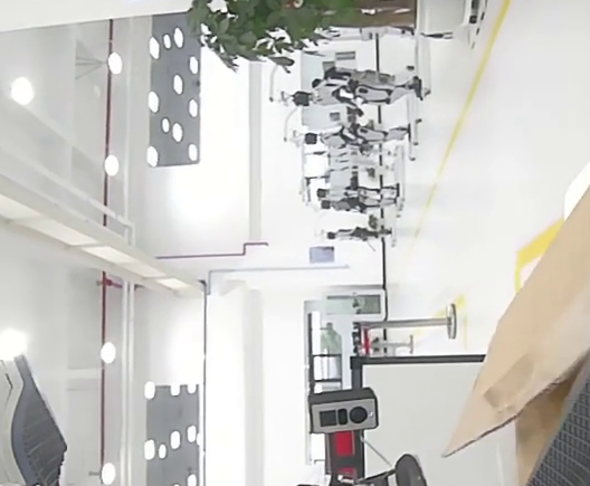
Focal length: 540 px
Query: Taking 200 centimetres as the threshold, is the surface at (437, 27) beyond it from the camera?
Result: Yes
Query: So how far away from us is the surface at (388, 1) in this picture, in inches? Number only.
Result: 139.7
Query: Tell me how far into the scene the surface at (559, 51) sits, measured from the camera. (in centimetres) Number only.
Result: 223.7
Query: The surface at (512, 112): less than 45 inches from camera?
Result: No
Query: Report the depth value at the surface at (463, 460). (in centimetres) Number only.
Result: 88.9
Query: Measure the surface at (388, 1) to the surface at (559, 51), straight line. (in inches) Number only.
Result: 62.2
